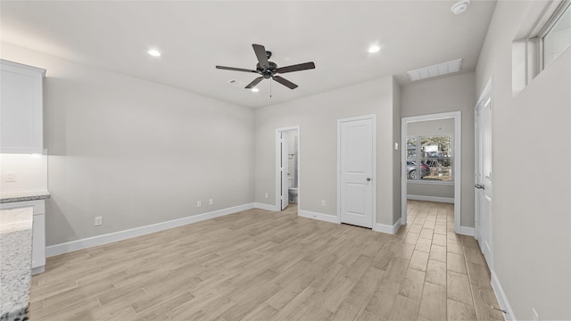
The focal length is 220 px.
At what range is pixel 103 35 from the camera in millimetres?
2547

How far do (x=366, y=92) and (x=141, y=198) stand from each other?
451cm

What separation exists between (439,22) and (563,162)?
79.9 inches

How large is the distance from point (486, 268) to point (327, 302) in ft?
6.80

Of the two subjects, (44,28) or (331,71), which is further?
(331,71)

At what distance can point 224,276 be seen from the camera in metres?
2.44

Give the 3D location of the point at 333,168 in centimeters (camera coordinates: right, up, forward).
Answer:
(99, -18, 449)

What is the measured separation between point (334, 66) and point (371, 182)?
84.2 inches

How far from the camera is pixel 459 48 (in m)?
2.87

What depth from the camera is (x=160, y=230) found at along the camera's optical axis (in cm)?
401

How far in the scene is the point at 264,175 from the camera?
5766 mm

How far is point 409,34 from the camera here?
8.34 feet

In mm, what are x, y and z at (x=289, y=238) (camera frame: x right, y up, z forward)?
(67, -1297, 3590)

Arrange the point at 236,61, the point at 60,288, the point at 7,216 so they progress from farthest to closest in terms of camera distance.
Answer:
the point at 236,61
the point at 60,288
the point at 7,216

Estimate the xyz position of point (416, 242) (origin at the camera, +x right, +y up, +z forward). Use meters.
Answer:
(2.05, -1.28, 3.40)

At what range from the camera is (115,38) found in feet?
8.60

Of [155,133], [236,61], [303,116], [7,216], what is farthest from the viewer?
[303,116]

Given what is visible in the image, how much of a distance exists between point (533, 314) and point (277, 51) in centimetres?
327

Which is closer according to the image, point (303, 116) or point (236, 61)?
point (236, 61)

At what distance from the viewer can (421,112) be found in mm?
4121

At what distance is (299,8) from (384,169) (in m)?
2.90

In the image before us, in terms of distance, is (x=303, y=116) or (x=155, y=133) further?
(x=303, y=116)

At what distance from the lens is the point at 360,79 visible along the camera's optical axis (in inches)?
155
